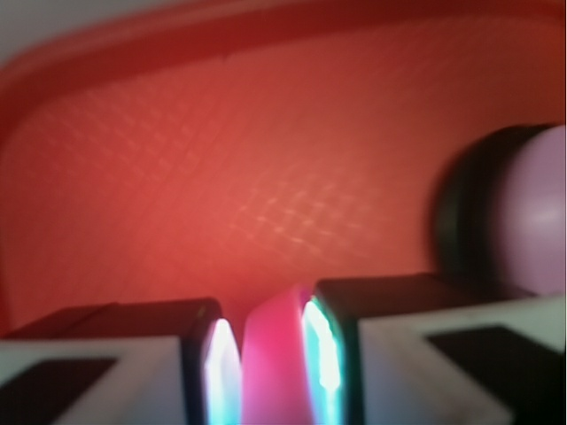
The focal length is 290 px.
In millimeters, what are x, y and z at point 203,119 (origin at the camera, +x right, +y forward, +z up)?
(-29, 130, 43)

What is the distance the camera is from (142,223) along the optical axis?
4.96 inches

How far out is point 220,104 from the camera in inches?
5.12

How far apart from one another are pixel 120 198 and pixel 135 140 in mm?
27

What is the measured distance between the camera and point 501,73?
0.126 metres

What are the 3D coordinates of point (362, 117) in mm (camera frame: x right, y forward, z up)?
(42, 130, 45)

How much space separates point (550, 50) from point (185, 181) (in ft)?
0.620

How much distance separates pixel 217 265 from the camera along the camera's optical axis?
124mm

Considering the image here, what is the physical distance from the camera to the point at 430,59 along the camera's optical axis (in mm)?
129

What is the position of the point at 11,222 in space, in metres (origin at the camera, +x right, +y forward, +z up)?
(-0.119, 0.126, -0.003)

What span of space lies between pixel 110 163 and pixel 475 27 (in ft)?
0.596

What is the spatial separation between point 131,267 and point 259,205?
0.061 meters

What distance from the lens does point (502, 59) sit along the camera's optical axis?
126mm

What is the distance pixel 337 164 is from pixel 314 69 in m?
0.045

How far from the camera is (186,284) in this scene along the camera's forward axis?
123mm

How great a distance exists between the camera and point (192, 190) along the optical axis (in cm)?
12.8

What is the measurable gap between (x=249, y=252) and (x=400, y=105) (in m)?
0.094

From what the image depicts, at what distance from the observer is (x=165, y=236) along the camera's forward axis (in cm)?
12.5
